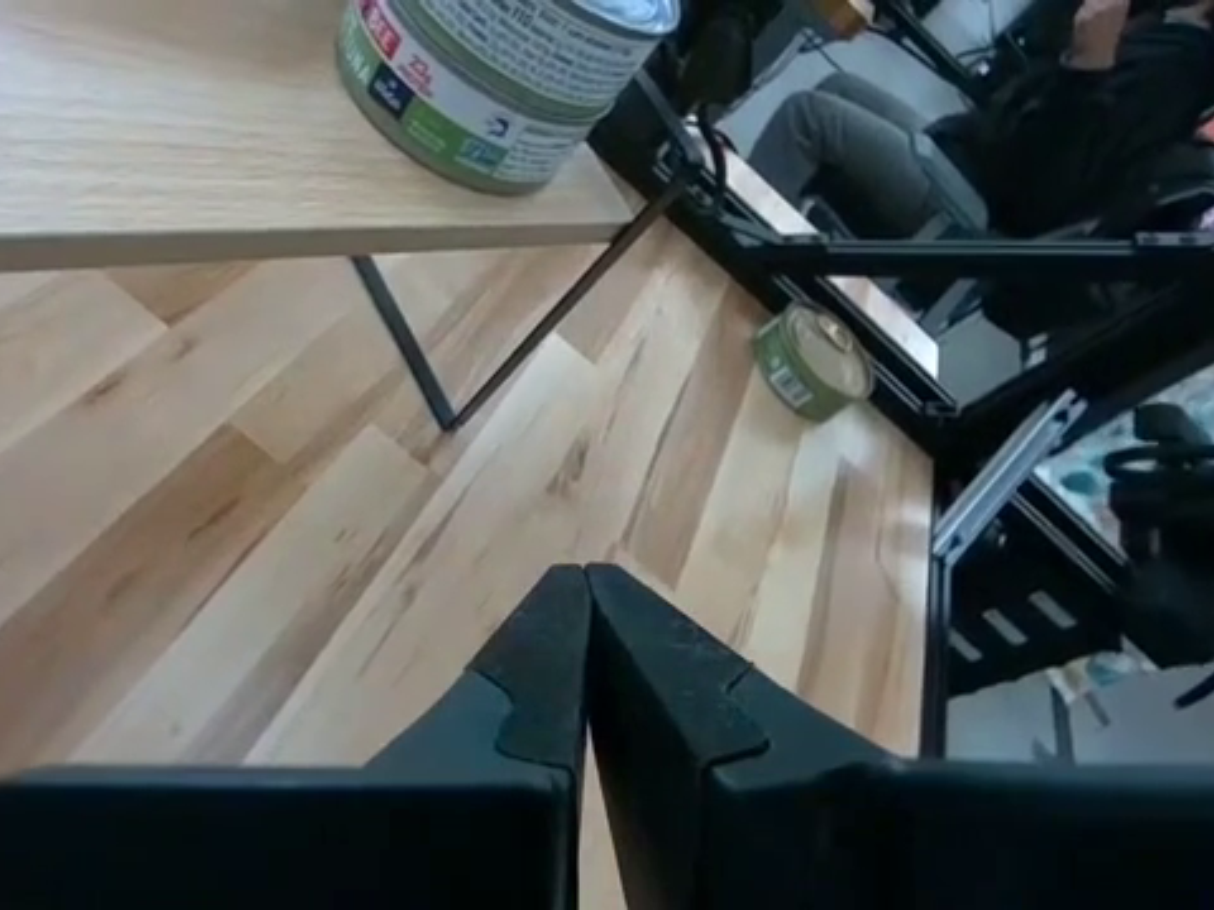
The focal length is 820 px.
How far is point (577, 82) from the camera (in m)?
0.234
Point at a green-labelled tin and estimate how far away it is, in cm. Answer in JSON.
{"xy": [805, 350], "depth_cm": 58.0}
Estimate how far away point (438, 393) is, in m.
0.407
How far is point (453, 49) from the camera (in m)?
0.223
